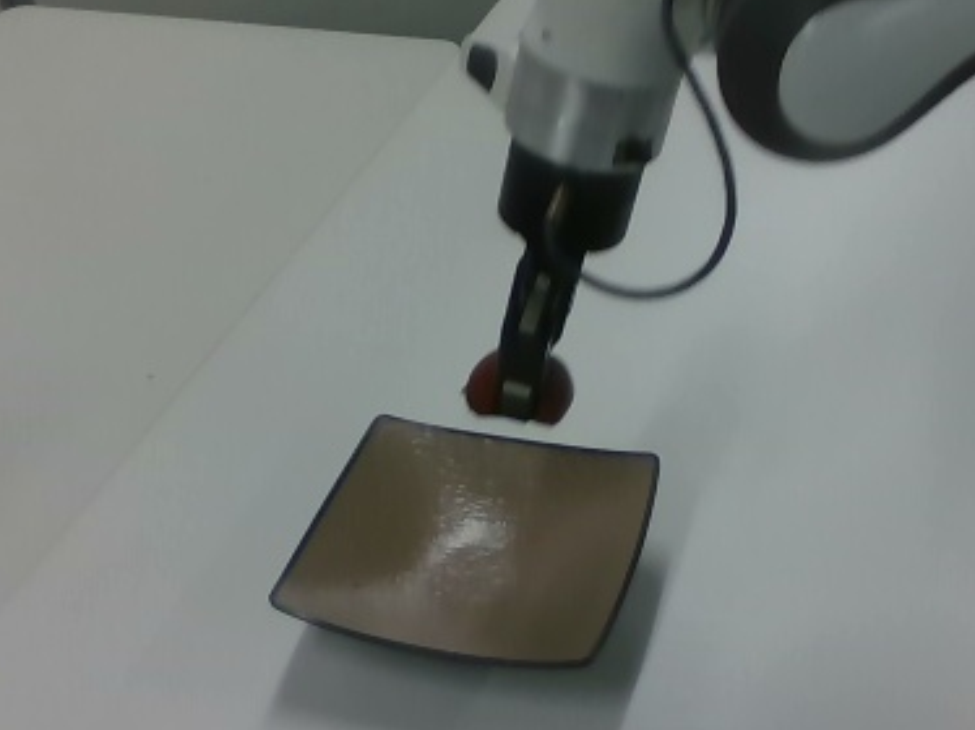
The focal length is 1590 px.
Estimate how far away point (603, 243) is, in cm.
86.3
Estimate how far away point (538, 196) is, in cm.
84.7
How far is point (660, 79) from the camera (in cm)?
80.5
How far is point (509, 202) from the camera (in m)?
0.865
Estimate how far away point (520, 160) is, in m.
0.849
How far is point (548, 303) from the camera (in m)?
0.883
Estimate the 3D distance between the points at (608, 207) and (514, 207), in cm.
5.1
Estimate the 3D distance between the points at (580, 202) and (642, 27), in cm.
10.1
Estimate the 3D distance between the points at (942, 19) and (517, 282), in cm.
28.3
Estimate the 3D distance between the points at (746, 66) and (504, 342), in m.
0.224
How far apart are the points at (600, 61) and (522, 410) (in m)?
0.229
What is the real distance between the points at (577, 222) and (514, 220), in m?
0.036
